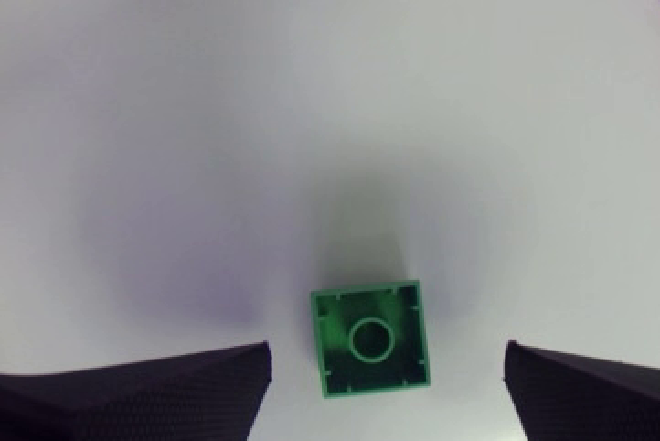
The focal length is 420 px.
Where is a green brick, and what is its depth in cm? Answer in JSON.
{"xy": [366, 319], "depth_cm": 12.1}
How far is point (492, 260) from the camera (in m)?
0.145
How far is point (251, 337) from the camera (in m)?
0.135
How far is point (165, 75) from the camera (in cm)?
14.2
